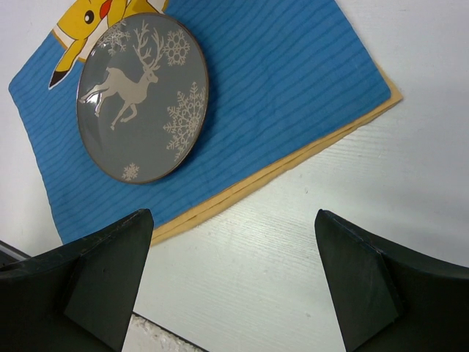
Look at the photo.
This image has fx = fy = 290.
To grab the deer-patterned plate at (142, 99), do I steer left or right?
Left

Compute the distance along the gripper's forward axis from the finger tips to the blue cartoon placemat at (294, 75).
18.8cm

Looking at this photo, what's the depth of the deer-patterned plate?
37.5cm

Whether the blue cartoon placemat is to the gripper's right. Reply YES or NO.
YES

